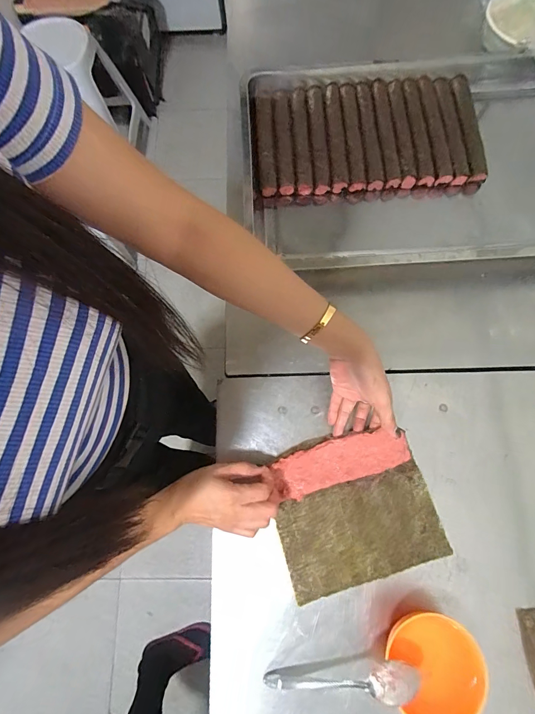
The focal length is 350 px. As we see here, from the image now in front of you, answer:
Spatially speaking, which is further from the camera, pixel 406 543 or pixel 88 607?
pixel 88 607

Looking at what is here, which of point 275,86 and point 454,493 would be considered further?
point 275,86

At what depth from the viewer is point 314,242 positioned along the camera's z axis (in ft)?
2.102

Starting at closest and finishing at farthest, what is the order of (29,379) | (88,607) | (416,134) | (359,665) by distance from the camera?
1. (29,379)
2. (359,665)
3. (416,134)
4. (88,607)

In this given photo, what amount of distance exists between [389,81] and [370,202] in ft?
0.760

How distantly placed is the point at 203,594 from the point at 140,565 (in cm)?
23.1

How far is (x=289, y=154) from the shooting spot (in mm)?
576

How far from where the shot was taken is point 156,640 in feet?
3.575

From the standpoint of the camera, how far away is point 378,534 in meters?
0.446

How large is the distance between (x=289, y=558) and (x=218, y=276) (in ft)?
1.170

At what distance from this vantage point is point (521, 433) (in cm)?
47.6

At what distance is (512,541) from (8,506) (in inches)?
21.31

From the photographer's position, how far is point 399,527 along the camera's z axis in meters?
0.448

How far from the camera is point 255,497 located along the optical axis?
0.392 m

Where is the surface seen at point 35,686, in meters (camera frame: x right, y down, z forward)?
(-0.724, 1.029, 1.087)

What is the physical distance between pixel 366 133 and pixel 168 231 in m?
0.476

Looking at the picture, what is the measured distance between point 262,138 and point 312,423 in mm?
478

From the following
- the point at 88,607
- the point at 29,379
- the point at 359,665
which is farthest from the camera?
the point at 88,607

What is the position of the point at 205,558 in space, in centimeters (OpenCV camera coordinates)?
(-20.9, 67.9, 117.1)

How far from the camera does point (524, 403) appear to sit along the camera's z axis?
1.584ft

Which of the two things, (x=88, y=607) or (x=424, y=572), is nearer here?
(x=424, y=572)

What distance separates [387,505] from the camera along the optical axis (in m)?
0.455

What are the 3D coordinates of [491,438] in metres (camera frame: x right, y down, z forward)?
(0.307, 0.112, 0.477)
